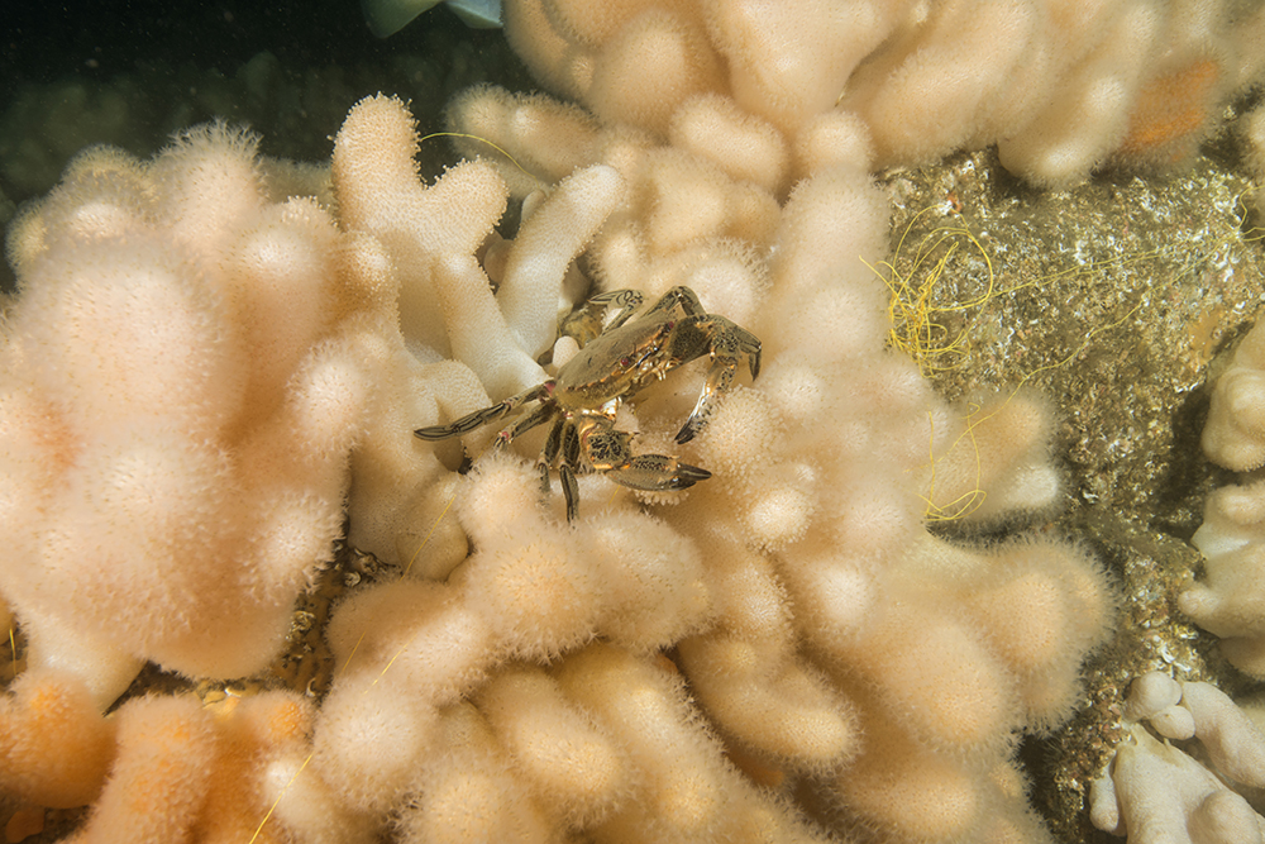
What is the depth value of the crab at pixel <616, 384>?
approximately 261 millimeters

